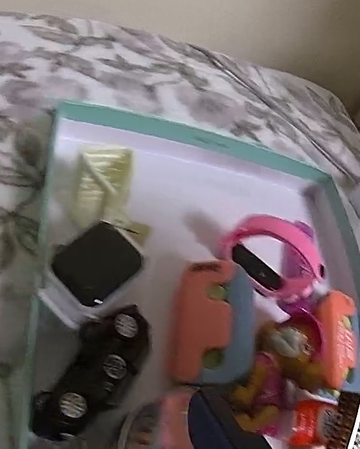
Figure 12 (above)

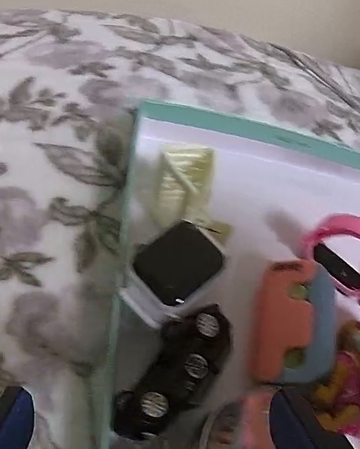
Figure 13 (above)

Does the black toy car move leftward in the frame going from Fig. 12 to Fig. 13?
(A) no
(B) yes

A

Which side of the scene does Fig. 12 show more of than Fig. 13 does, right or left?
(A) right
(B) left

A

